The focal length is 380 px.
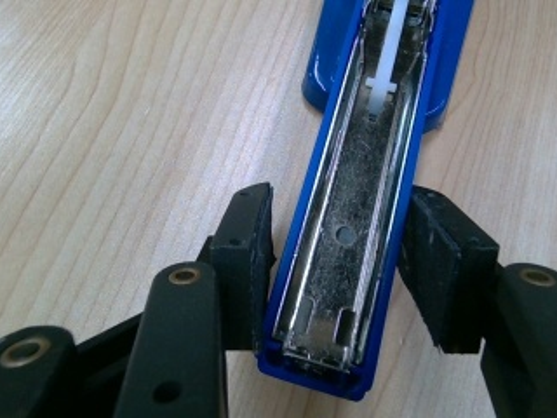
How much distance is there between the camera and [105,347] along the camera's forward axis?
67 mm

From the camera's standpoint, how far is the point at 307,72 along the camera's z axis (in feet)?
0.427

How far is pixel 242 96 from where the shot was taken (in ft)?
0.445

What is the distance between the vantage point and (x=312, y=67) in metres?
0.129

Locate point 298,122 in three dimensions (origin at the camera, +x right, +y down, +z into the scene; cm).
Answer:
(0.7, -3.0, 13.2)

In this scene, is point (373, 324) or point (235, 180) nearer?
point (373, 324)

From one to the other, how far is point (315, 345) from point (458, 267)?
0.112 ft

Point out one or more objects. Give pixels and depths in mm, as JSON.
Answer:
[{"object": "opened blue stapler", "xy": [338, 262], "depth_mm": 87}]

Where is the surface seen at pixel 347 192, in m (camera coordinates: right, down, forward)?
(0.017, -0.004, 0.091)

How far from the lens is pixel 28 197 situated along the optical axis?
0.128 metres

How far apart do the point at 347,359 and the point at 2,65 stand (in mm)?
158

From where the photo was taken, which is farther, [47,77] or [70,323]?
[47,77]

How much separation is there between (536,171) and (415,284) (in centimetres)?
7.3

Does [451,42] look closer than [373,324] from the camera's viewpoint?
No

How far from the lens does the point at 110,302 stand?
117mm

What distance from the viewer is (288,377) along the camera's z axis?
81 millimetres

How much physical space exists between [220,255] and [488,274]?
5.1 centimetres

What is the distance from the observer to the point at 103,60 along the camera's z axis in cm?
14.3
